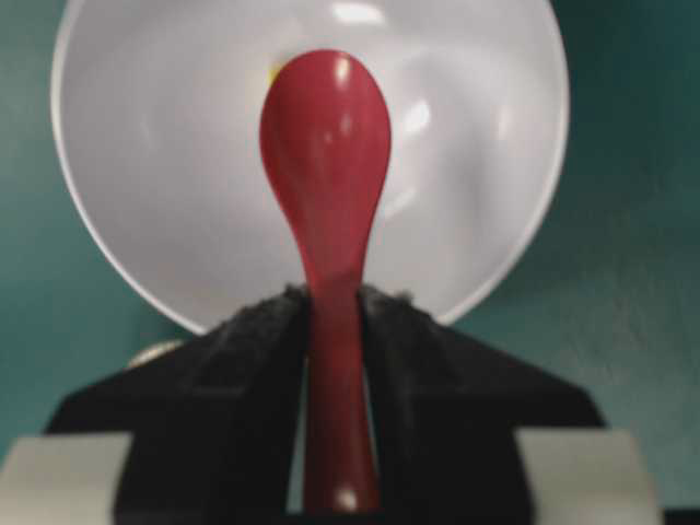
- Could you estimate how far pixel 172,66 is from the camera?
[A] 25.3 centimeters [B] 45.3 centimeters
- [A]
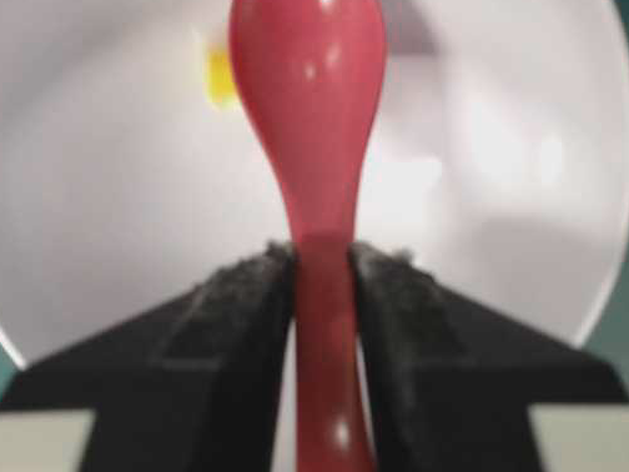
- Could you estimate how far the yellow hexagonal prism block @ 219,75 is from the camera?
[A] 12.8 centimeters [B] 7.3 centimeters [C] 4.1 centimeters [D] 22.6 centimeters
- [D]
